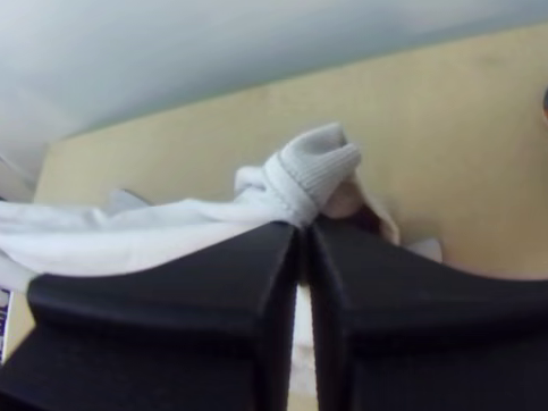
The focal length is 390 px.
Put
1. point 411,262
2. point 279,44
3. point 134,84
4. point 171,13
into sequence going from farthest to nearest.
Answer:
point 134,84 > point 279,44 > point 171,13 > point 411,262

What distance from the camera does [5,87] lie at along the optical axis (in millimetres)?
637

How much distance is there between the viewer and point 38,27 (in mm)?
477

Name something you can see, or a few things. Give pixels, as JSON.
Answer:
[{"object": "ribbed band", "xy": [306, 170]}]

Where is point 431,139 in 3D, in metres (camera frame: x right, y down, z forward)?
(0.159, -0.063, 0.368)

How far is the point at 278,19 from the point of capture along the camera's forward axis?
0.45 meters

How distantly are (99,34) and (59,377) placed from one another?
575 millimetres

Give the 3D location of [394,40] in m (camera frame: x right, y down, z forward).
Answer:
(0.158, -0.213, 0.460)

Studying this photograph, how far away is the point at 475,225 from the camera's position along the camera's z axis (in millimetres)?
320

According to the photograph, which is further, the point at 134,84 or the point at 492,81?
the point at 134,84

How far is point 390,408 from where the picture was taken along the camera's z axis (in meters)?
0.04

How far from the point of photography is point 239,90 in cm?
58.9

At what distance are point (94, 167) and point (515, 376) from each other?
28.88 inches

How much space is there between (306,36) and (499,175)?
302mm

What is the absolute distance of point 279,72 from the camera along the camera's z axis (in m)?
0.54

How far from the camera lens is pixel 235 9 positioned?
43.9 cm

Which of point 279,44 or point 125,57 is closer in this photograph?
point 279,44

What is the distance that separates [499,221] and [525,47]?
0.20 m
